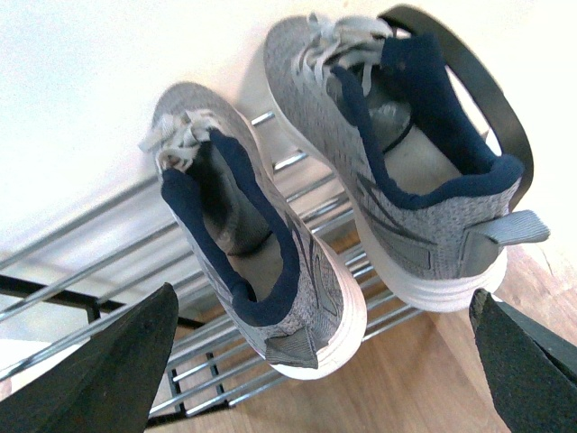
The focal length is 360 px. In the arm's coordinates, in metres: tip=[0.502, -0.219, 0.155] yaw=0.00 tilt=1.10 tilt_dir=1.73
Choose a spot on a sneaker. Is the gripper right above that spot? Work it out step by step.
Sneaker: at (291, 297)
Where the gripper would land: (389, 419)
Gap right in the picture ≈ -0.021 m
Gap up in the picture ≈ 0.019 m
Picture right, in the arm's axes = (cos(yaw), sin(yaw)) = (cos(0.00), sin(0.00)) = (1.000, 0.000)
Picture up, in the arm's axes = (-sin(yaw), cos(yaw)) = (0.000, 1.000)
Move = gap right · picture right + gap up · picture up = -0.021 · (1.000, 0.000) + 0.019 · (0.000, 1.000) = (-0.021, 0.019) m
Goal = tip + move = (0.502, -0.219) + (-0.021, 0.019) = (0.481, -0.200) m
Length of the move = √((-0.021)² + 0.019²) = 0.028 m
Lined up (within 0.02 m)? 0.028 ≥ 0.02, so no
